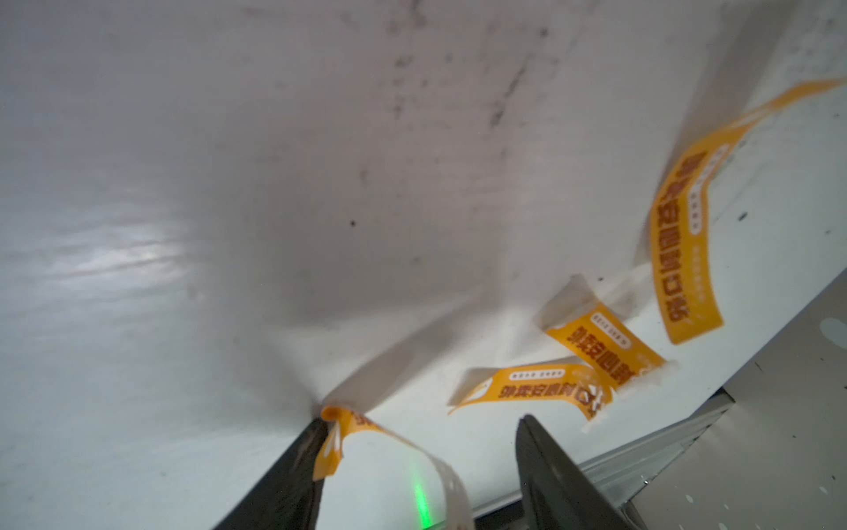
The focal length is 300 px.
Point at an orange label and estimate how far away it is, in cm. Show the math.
Pixel: (595, 335)
Opposite edges: (589, 364), (624, 326)
Span in pixels = sqrt((624 - 589)^2 + (364 - 326)^2) = 52 px
Physical span ≈ 1.9 cm
Distance from the camera = focal length * physical span / span in pixels = 300 * 1.9 / 52 = 11.0 cm
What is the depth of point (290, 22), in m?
0.039
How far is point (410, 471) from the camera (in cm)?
13.7
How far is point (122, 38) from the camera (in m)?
0.035
